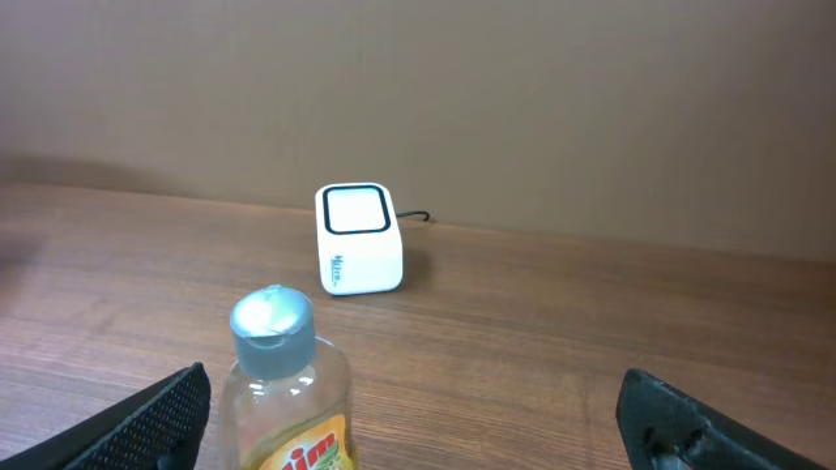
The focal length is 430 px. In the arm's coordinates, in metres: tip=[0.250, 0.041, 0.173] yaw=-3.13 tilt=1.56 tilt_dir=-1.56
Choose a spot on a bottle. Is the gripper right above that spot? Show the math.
Bottle: pixel (285, 397)
Where the gripper would land: below the picture
Error right in the picture ≈ -0.050 m
Error up in the picture ≈ 0.054 m
Picture right, in the arm's axes = (cos(yaw), sin(yaw)) = (cos(-3.13), sin(-3.13)) = (-1.000, -0.012)
Picture up, in the arm's axes = (-sin(yaw), cos(yaw)) = (0.012, -1.000)
Move = error right * picture right + error up * picture up = -0.050 * (-1.000, -0.012) + 0.054 * (0.012, -1.000) = (0.051, -0.053) m
Target = tip + move = (0.250, 0.041) + (0.051, -0.053) = (0.301, -0.012) m
Distance to move = sqrt(0.051^2 + (-0.053)^2) = 0.074 m
Lined up (within 0.02 m)? 0.074 >= 0.02, so no
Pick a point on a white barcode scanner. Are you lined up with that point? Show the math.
White barcode scanner: pixel (358, 234)
Where the gripper would land: below the picture
Error right in the picture ≈ -0.060 m
Error up in the picture ≈ 0.348 m
Picture right, in the arm's axes = (cos(yaw), sin(yaw)) = (cos(-3.13), sin(-3.13)) = (-1.000, -0.012)
Picture up, in the arm's axes = (-sin(yaw), cos(yaw)) = (0.012, -1.000)
Move = error right * picture right + error up * picture up = -0.060 * (-1.000, -0.012) + 0.348 * (0.012, -1.000) = (0.064, -0.347) m
Target = tip + move = (0.250, 0.041) + (0.064, -0.347) = (0.314, -0.306) m
Distance to move = sqrt(0.064^2 + (-0.347)^2) = 0.353 m
Lined up (within 0.02 m)? 0.353 >= 0.02, so no
